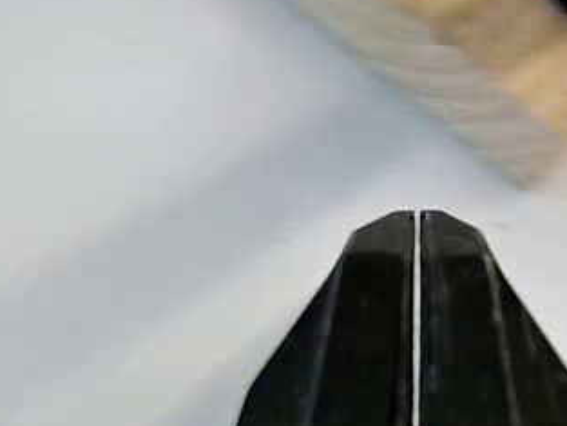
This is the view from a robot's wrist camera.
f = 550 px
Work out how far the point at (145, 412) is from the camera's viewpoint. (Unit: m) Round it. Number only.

0.12

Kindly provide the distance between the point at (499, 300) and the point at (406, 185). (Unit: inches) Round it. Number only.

3

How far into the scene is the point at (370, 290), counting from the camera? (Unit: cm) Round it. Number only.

7

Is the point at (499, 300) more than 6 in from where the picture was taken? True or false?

False.

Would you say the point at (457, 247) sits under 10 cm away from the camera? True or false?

True.

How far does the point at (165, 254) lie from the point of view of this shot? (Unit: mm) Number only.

129

